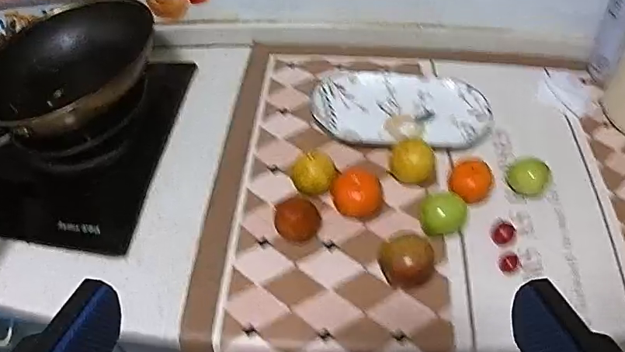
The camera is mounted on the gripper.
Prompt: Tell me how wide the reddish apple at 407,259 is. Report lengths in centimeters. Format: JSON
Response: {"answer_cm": 6.4}

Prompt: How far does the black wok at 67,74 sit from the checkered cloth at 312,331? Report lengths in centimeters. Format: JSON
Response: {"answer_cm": 57.6}

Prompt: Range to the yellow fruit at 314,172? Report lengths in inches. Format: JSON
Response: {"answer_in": 23.9}

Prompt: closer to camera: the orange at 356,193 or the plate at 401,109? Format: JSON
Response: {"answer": "orange"}

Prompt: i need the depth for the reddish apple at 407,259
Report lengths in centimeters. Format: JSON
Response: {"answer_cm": 50.5}

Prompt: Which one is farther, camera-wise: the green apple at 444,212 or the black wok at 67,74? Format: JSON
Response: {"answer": "black wok"}

